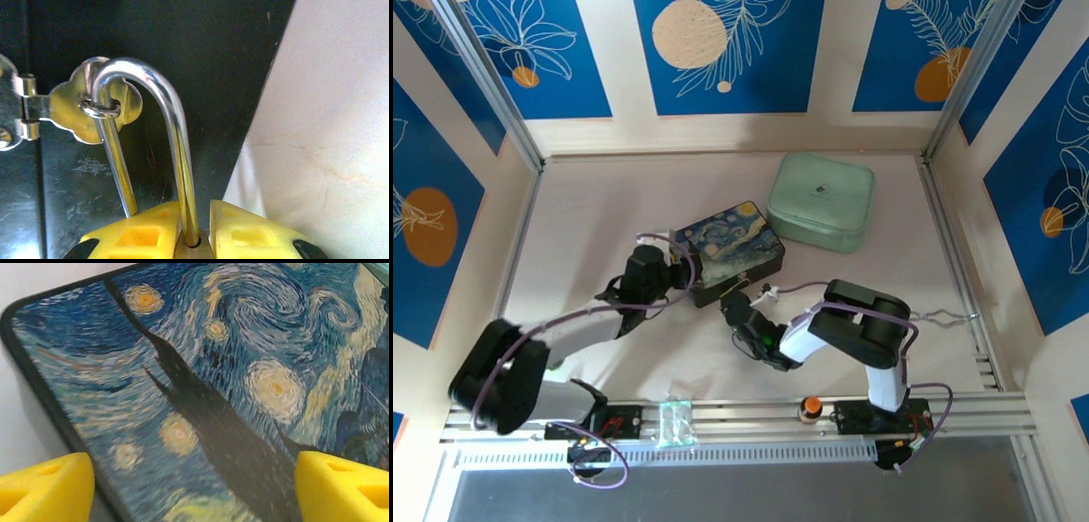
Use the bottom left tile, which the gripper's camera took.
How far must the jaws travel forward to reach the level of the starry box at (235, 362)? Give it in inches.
Roughly 2.2 inches.
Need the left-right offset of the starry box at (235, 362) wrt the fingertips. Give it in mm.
Right by 20 millimeters.
